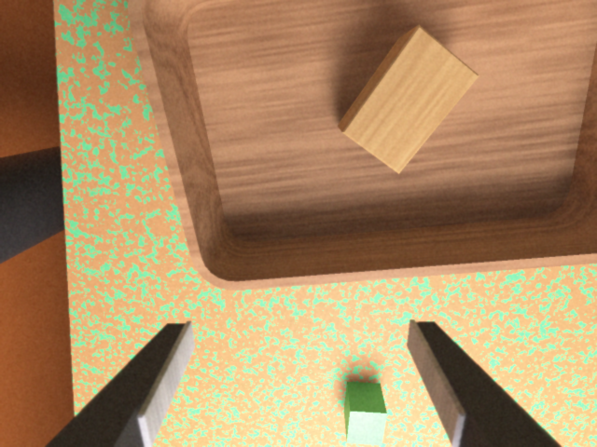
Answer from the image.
> Of the two, the bin at column 330, row 196 and the block at column 407, row 98, which is closest to the camera?
It's the block.
> how far is it the bin at column 330, row 196 to the block at column 407, row 98
7.8 cm
> Which is further into the scene, the surface at column 466, row 263 or the surface at column 467, row 277?
The surface at column 467, row 277 is more distant.
> Checking: how far is the surface at column 287, row 118 from my camera right now?
That's 19.5 cm.
> Given the surface at column 544, row 135 and the surface at column 581, row 342, return the one farther from the camera.
The more distant is the surface at column 581, row 342.
> depth from camera for the surface at column 4, row 236
Depth: 27.2 cm.
